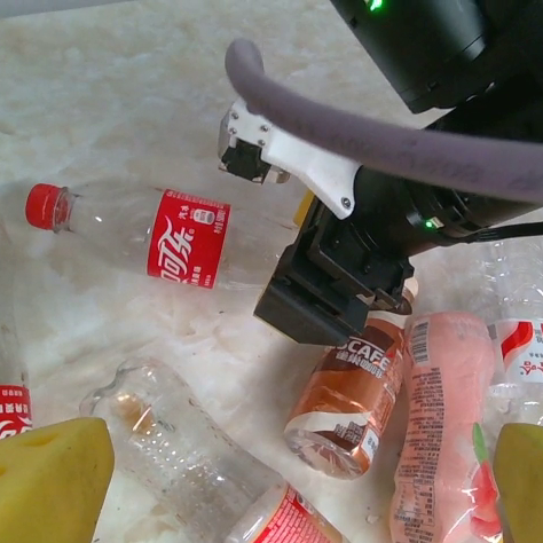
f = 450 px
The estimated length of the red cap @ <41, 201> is 3 centimetres.
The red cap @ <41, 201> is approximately 2 centimetres in width.
